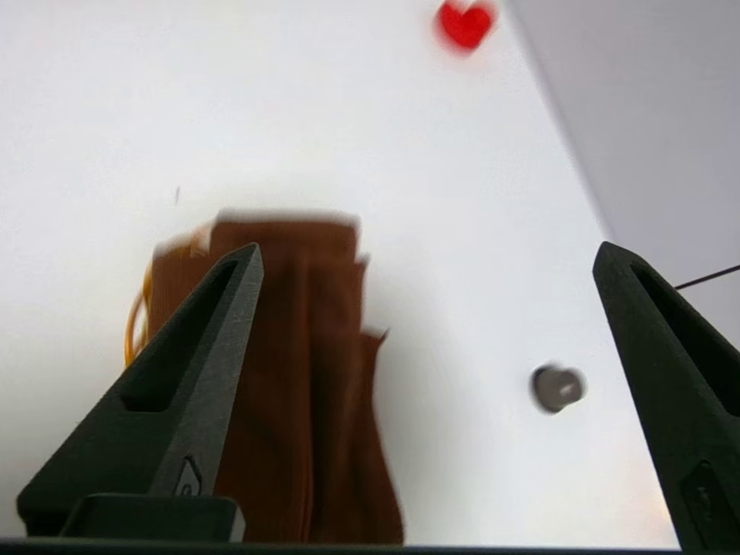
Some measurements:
Depth to the towel at (307, 370), please. Reply in plain English. Answer: The distance from the camera to the towel at (307, 370) is 0.248 m.
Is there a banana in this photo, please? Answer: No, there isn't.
0.2 m: is the point at (674, 122) farther than that from the camera? (Y/N) Answer: Y
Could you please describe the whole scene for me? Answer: A brown piece of fabric, with some orange-yellow cord beside it, lies on a white surface between the dark jaws of a gripper. A small red heart-shaped item is near the top, and a small gray knob-like object sits towards the right. The picture is somewhat blurry, and a plain grayish area lies beyond the edge of the white surface.
Checking: how far is the point at (443, 22) from my camera right now? Reply in plain English. Answer: From the lens, the point at (443, 22) is about 0.505 m away.
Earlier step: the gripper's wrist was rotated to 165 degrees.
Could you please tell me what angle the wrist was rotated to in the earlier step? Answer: 165 degrees.
What's the camera depth reading for the point at (56, 294)? Reply in plain English. Answer: From the viewpoint of this photo, the point at (56, 294) is 0.274 m away.
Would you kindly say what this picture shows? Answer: It shows a gripper's two dark jaws above a white surface holding a brown cloth, a small red heart and a small gray object.
